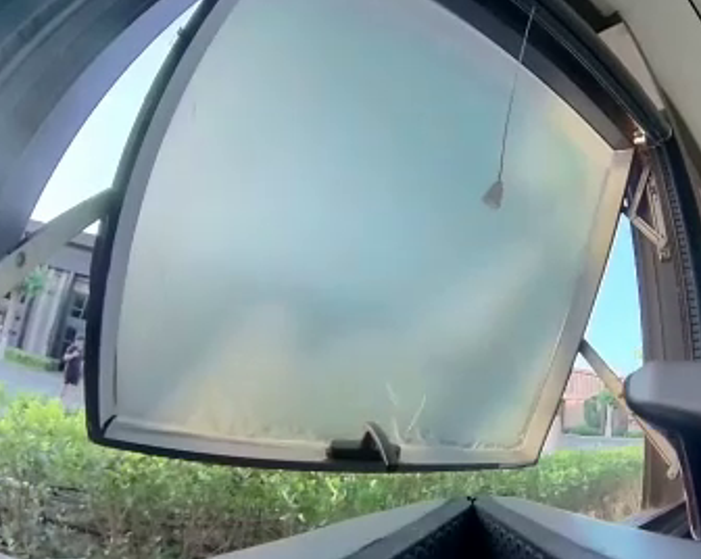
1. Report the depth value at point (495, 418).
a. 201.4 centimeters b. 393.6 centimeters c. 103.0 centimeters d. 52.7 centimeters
d
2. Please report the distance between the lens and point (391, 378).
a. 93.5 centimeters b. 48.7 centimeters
b
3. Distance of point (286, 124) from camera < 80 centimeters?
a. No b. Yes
b
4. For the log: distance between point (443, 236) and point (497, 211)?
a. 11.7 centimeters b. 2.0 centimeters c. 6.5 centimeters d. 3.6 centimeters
a
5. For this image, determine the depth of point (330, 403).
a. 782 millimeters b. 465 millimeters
b
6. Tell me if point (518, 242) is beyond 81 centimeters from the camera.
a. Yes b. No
b
